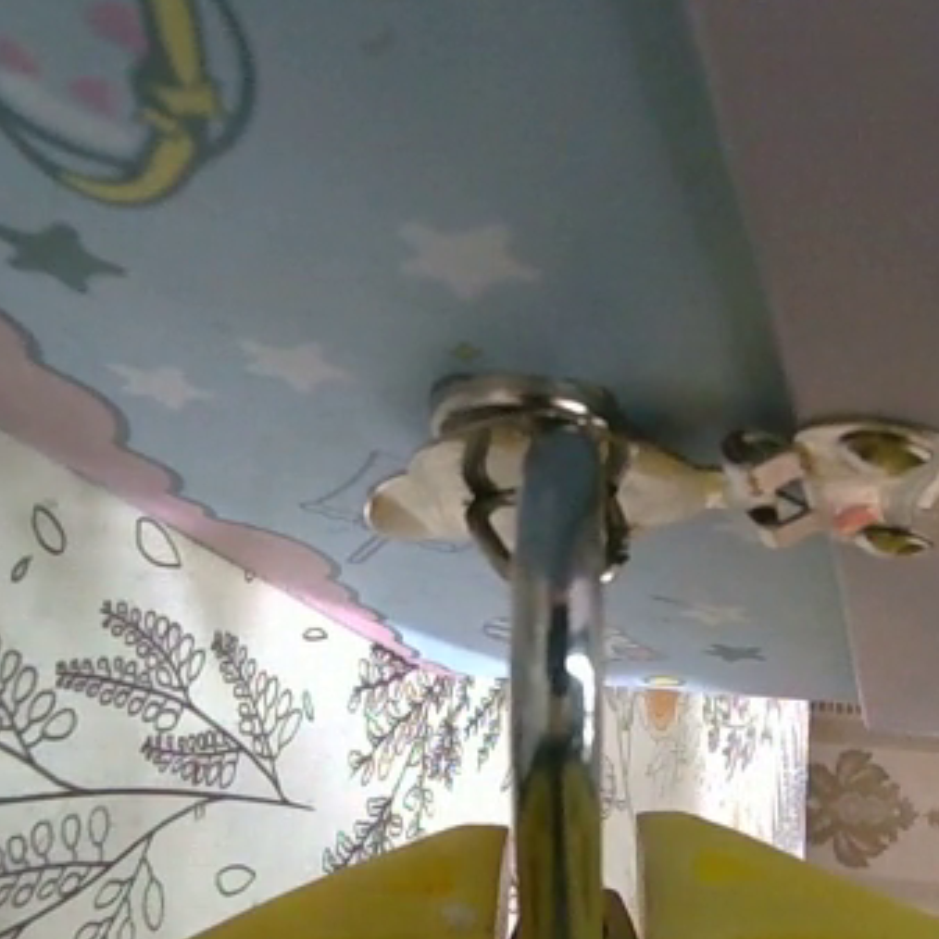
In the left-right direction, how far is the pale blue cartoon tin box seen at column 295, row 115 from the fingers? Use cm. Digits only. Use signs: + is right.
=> -1.3
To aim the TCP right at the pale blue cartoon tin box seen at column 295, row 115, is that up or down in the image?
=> up
